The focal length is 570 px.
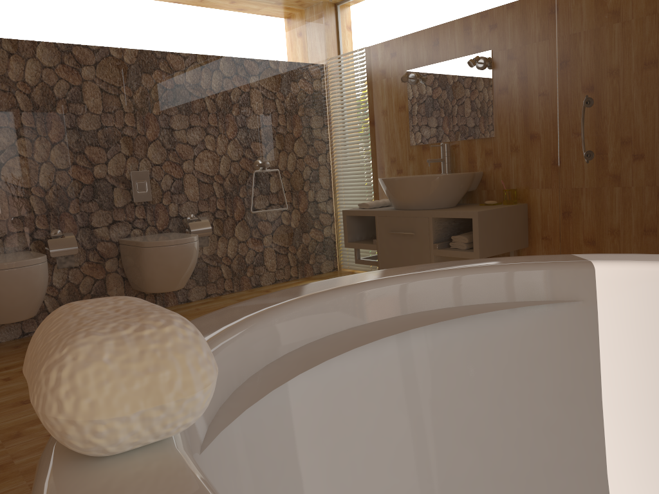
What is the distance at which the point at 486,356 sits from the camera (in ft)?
2.71

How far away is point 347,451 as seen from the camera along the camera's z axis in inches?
28.5

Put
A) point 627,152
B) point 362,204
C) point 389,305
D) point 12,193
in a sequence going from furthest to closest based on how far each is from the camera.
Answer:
point 362,204 → point 12,193 → point 627,152 → point 389,305

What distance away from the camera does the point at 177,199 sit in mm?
3894

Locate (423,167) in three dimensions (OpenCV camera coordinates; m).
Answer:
(0.66, -0.56, 4.02)

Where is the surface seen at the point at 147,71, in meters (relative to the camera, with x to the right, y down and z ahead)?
(-1.19, -1.14, 3.71)

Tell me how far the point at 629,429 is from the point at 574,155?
1.86 meters

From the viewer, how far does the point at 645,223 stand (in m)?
2.47

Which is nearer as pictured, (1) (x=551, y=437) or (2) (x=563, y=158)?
(1) (x=551, y=437)

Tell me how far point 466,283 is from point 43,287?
2.78 metres

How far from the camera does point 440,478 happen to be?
31.5 inches

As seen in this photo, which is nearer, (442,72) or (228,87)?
(442,72)

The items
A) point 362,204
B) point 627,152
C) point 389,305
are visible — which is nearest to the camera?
point 389,305

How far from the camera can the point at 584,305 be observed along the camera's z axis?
0.81 m

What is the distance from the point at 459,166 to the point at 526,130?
53 centimetres

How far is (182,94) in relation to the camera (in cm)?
387

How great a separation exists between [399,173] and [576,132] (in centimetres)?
187

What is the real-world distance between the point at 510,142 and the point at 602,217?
1134 mm

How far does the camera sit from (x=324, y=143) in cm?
468

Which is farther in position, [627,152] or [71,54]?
[71,54]

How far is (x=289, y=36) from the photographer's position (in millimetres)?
4402

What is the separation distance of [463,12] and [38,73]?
8.75 ft

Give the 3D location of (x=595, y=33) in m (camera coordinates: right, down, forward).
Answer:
(1.10, -0.89, 2.36)
